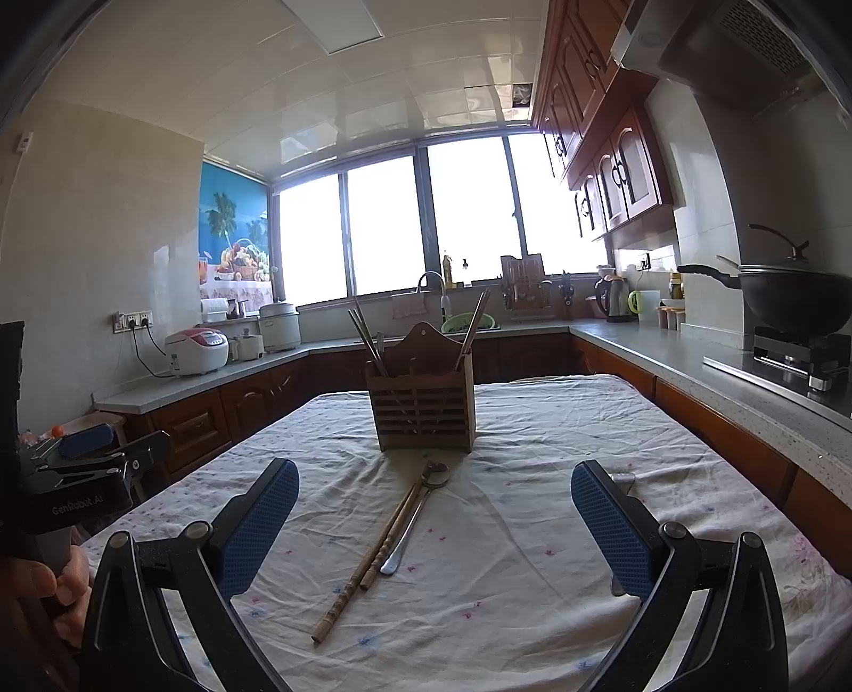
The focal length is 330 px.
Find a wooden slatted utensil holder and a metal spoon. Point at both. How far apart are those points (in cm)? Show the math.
Wooden slatted utensil holder: at (424, 410), depth ≈ 47.1 cm
Metal spoon: at (393, 560), depth ≈ 25.0 cm
Offset across the image ≈ 10.8 cm
Depth offset = 47.1 − 25.0 = 22.1 cm
Straight-line distance = √(offset across the image² + depth offset²) = √(10.8² + 22.1²) = 24.6 cm
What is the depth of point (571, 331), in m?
1.47
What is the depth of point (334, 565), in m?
0.24
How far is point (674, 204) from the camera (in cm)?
80.1
